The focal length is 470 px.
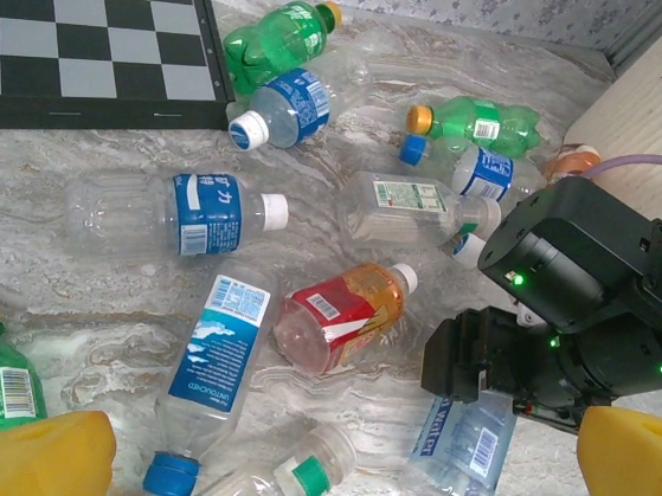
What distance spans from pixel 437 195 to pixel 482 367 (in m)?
0.172

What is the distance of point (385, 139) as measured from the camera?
523 millimetres

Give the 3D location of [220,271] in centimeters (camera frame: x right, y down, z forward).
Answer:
(-8.0, 1.7, 33.8)

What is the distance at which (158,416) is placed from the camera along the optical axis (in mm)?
289

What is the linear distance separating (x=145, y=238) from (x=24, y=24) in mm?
220

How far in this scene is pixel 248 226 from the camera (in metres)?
0.363

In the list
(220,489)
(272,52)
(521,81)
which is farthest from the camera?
(521,81)

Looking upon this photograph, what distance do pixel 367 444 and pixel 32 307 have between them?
27.0cm

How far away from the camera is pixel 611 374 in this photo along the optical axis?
0.819ft

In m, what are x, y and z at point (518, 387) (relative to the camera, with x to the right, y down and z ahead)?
(0.124, 0.093, 0.303)

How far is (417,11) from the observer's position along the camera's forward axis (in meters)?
0.668

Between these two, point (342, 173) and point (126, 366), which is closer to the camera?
point (126, 366)

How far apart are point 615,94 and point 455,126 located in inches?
8.66

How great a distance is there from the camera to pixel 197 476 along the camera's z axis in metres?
0.316

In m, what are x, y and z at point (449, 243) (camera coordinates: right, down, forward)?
(0.124, -0.005, 0.486)

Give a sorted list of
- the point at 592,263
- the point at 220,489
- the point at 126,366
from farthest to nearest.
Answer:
the point at 126,366
the point at 220,489
the point at 592,263

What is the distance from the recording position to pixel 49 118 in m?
0.382

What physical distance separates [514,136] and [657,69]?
159 mm

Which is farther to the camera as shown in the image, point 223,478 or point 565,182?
point 223,478

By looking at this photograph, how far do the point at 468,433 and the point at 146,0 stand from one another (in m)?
0.473

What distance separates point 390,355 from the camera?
405 millimetres

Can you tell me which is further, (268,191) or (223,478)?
(268,191)

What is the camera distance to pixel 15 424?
0.250 meters
